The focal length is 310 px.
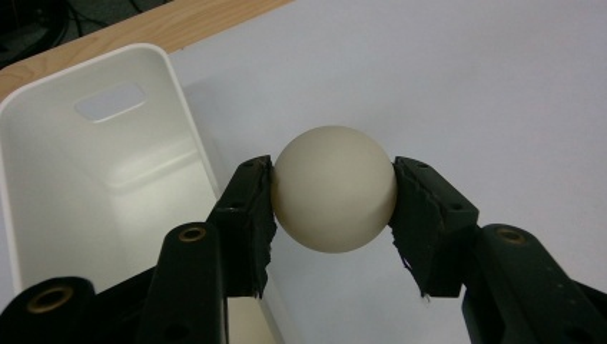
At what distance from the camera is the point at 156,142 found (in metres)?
0.25

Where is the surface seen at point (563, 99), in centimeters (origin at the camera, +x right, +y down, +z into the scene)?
(21.7, -6.1, 25.8)

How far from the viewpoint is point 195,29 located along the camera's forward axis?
0.34 meters

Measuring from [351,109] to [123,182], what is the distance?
0.20 m

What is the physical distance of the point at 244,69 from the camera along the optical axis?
28.7cm

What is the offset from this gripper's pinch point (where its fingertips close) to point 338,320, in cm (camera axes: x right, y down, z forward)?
(1.3, 9.0, 9.1)

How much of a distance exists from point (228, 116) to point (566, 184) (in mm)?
271

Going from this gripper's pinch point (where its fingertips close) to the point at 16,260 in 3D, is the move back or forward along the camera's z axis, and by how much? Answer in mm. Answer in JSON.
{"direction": "forward", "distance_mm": 22}

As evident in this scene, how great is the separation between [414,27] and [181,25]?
247 millimetres

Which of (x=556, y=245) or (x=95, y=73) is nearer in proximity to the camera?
(x=95, y=73)

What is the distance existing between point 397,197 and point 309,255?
0.14 metres

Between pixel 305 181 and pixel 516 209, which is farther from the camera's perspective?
pixel 516 209

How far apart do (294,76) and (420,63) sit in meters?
0.11

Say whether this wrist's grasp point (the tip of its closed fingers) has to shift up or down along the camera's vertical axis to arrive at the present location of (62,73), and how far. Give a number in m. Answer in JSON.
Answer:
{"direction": "up", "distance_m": 0.063}

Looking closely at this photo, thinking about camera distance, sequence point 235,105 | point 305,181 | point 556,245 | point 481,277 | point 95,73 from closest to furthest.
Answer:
1. point 481,277
2. point 305,181
3. point 95,73
4. point 556,245
5. point 235,105

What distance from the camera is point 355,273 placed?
0.21 metres

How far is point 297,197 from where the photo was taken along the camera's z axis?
91mm

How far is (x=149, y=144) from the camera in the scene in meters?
0.24

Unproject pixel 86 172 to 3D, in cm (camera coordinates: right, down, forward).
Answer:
(-15.7, 0.0, 22.3)

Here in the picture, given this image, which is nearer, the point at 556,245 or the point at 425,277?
the point at 425,277

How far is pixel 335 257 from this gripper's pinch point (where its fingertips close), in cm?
11.9

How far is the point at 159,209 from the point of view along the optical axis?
0.783 feet

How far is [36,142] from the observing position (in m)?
0.18

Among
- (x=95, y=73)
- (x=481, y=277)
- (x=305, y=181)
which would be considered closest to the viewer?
(x=481, y=277)

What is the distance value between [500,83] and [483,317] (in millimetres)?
264

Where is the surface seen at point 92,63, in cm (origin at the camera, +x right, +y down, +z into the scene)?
(-12.1, -6.2, 17.6)

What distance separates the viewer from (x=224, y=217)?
7.5cm
